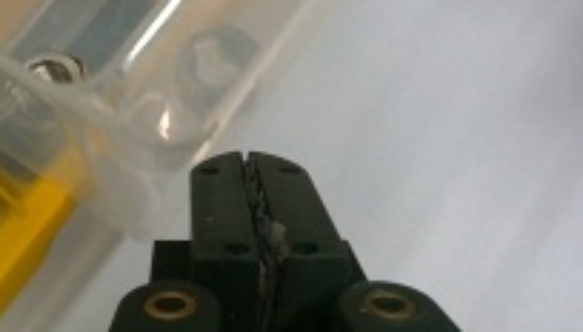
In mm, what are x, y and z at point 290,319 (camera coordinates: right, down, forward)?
(0, 20, 83)

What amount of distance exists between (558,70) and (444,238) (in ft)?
0.330

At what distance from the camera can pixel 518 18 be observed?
320 mm

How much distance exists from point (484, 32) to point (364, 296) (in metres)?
0.263

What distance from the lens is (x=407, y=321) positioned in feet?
0.244

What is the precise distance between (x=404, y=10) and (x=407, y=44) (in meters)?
0.020

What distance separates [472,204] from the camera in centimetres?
28.1

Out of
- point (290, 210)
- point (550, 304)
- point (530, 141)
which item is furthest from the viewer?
point (530, 141)

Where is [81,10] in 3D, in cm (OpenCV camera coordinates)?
(-7.1, -5.3, 20.3)

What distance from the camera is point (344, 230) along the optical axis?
0.273m

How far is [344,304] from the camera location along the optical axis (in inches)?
3.01

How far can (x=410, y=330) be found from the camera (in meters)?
0.073

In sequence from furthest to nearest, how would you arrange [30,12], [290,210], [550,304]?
[550,304] → [30,12] → [290,210]

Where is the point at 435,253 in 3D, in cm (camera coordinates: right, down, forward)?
(5.9, 3.7, 27.2)

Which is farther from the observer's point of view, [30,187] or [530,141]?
[530,141]

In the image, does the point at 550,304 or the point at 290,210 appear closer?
the point at 290,210

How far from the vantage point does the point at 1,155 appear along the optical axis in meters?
0.212

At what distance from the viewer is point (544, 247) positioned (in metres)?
0.276

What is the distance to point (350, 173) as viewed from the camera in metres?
0.283

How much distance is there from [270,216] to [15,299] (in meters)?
0.199

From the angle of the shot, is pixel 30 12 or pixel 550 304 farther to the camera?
pixel 550 304

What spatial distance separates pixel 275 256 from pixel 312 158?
0.659 feet
